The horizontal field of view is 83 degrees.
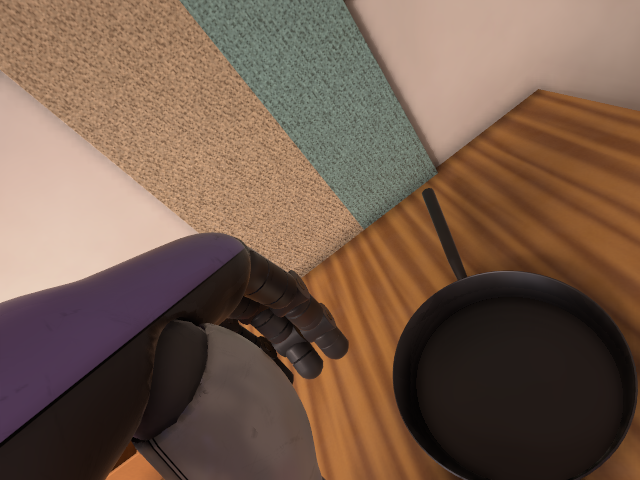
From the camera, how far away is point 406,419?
17.66 inches

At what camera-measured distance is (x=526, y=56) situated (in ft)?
2.37

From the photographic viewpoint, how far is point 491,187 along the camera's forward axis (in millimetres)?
670

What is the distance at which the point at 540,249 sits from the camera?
53.7cm

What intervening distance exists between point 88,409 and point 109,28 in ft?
1.99

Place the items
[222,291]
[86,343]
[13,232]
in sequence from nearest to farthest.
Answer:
[86,343]
[222,291]
[13,232]

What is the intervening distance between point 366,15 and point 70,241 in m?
0.67

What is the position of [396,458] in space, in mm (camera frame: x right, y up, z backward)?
(100, -285, -472)

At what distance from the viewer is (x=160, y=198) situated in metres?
0.66

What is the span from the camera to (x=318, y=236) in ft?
2.60

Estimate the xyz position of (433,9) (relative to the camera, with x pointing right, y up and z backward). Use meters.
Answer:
(0.199, 0.404, -0.634)

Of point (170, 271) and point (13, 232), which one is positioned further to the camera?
point (13, 232)

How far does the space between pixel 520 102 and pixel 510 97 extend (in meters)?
0.03

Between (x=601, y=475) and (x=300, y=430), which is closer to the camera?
(x=300, y=430)

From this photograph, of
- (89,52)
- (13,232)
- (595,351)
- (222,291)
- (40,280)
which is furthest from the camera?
(40,280)

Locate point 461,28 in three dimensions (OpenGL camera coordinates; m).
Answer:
(0.259, 0.387, -0.663)

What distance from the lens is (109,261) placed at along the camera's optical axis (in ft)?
2.36

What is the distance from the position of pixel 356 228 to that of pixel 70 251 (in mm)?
571

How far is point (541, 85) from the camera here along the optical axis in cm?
76.4

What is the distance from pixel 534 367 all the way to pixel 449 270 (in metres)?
0.20

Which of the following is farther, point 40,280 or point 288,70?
point 40,280

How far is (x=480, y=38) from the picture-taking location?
2.233 ft

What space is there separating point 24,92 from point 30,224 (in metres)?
0.23
